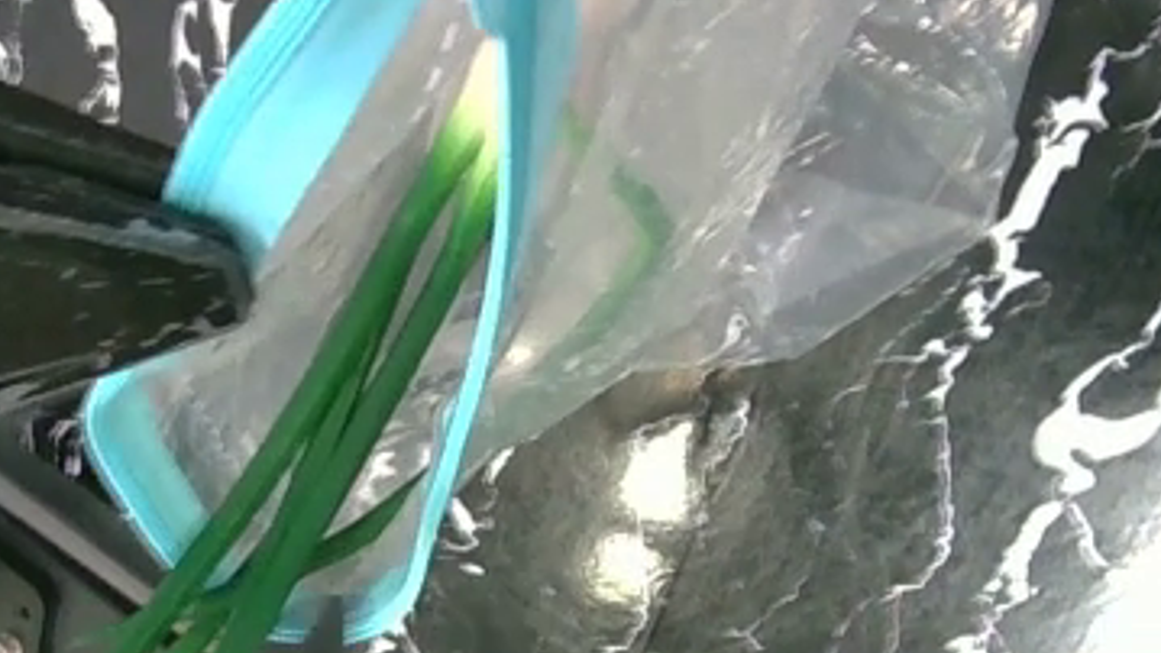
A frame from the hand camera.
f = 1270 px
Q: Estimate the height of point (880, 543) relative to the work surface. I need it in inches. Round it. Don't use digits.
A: Zero inches
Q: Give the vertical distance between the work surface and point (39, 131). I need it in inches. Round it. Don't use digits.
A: Nine inches
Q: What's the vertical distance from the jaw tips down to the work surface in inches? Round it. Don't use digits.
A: Eight inches
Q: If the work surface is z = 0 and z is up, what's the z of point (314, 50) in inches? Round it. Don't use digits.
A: Nine inches
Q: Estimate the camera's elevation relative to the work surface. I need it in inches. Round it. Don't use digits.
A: Twelve inches
